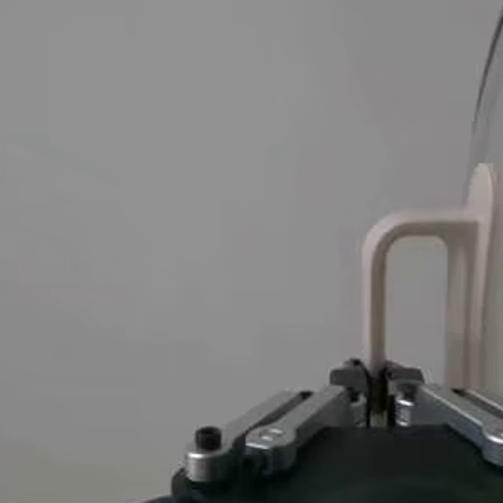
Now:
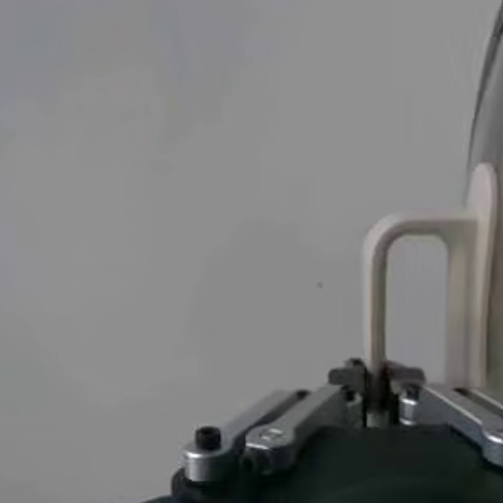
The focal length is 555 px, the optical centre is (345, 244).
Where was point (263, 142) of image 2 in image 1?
out of view
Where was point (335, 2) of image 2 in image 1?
out of view
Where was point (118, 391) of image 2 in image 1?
[220, 100]
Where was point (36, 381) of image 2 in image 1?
[140, 84]
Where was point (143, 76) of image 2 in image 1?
out of view
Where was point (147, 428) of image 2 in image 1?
[245, 144]
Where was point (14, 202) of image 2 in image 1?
out of view
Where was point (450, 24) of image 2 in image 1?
out of view
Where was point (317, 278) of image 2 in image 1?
out of view
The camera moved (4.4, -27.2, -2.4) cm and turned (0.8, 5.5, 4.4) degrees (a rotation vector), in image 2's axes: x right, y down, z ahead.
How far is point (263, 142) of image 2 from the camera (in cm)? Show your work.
Match in image 1: out of view, so can't triangulate
Depth ≈ 51.4 cm
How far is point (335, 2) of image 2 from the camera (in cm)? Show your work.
Match in image 1: out of view, so can't triangulate
Depth ≈ 49.1 cm
